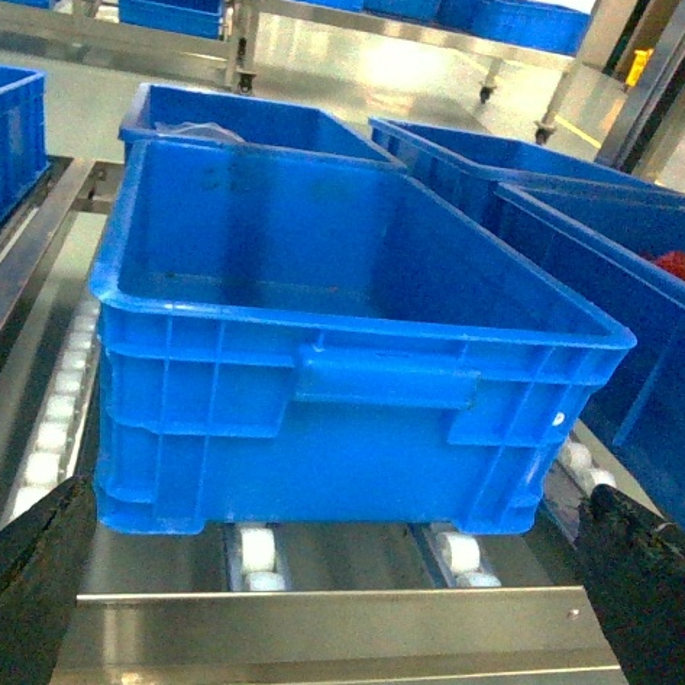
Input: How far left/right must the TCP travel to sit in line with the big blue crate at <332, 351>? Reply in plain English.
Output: The TCP must translate sideways to align with the big blue crate at <332, 351>, by 0.025 m to the right.
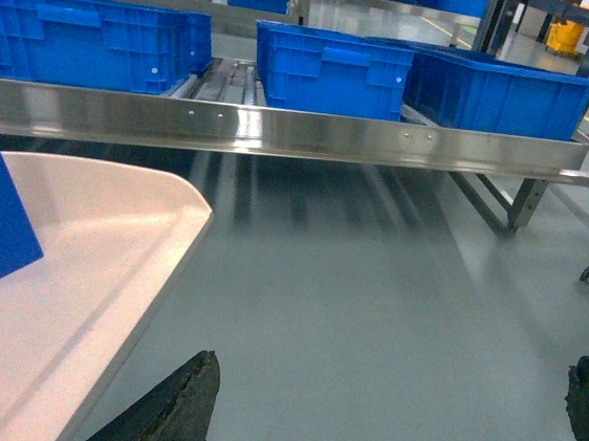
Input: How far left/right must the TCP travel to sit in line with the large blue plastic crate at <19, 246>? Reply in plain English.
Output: The TCP must translate sideways to align with the large blue plastic crate at <19, 246>, by 0.199 m to the left.
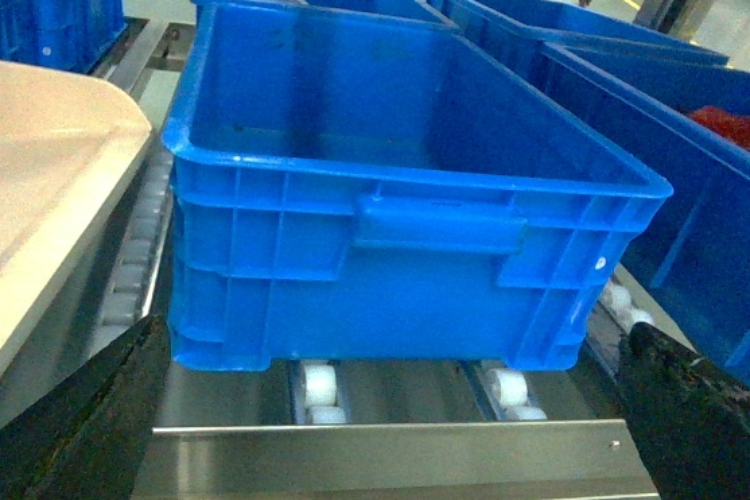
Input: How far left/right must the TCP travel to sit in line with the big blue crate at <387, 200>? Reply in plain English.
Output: The TCP must translate sideways to align with the big blue crate at <387, 200>, by 0.023 m to the right.
